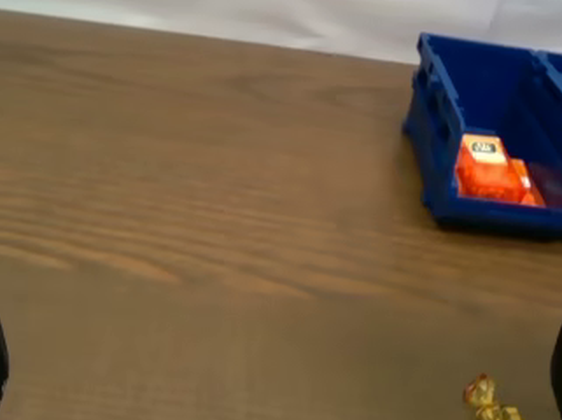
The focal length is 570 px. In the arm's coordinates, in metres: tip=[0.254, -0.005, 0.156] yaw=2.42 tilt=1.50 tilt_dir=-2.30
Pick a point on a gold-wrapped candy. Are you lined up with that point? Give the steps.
Gold-wrapped candy: at (492, 417)
Where the gripper would land, going straight down: below the image
Error right in the image: about 0.120 m
Error up in the image: about 0.101 m
Image right, in the arm's axes = (cos(yaw), sin(yaw)) = (cos(2.42), sin(2.42)) = (-0.751, 0.661)
Image up, in the arm's axes = (-sin(yaw), cos(yaw)) = (-0.661, -0.751)
Move = error right * image right + error up * image up = 0.120 * (-0.751, 0.661) + 0.101 * (-0.661, -0.751) = (-0.157, 0.003) m
Target = tip + move = (0.254, -0.005) + (-0.157, 0.003) = (0.097, -0.002) m
Length of the move = sqrt((-0.157)^2 + 0.003^2) = 0.157 m
Lined up (within 0.02 m)? 0.157 >= 0.02, so no
